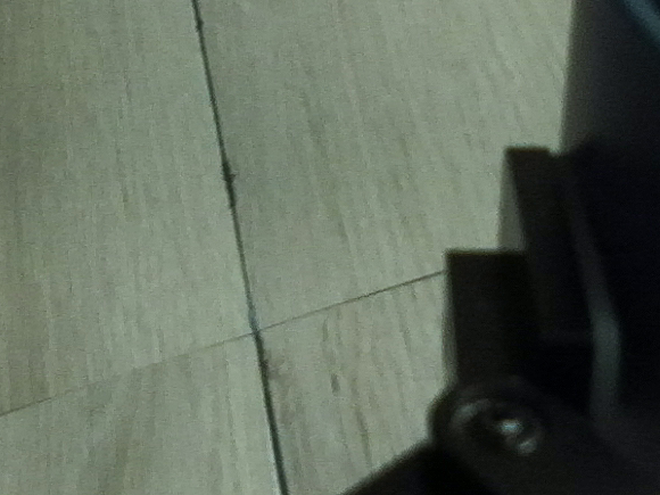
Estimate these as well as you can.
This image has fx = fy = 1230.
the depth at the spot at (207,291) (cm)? 36.5 centimetres
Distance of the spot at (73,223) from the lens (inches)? 15.6 inches
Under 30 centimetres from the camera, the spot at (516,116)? No
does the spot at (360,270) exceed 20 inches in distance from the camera No
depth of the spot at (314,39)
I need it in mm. 408 millimetres
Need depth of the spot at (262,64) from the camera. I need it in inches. 16.1 inches
